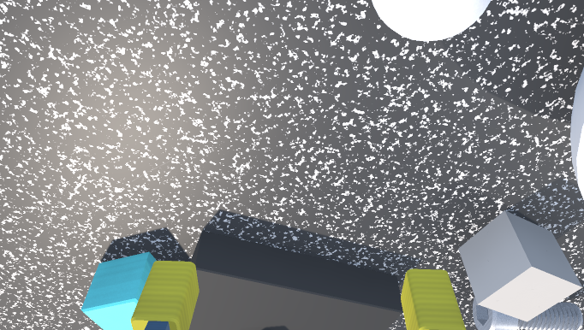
the surface at column 115, row 8 depth from viewpoint (centimeters): 18.5
lens-to-cube at column 117, row 293 distance (centimeters): 26.7
the box at column 283, row 303 distance from lens (centimeters): 27.5
spatial distance the block at column 517, row 268 to the cube at column 117, row 293 (centimeters): 22.1
the block at column 517, row 268 or the surface at column 476, row 28 nearer camera: surface at column 476, row 28
farthest of the bolt at column 544, row 321 and the surface at column 196, row 79: bolt at column 544, row 321
depth of the surface at column 555, row 245 (centimeters): 26.3
larger camera distance the surface at column 522, row 302 or the surface at column 569, row 77: surface at column 522, row 302
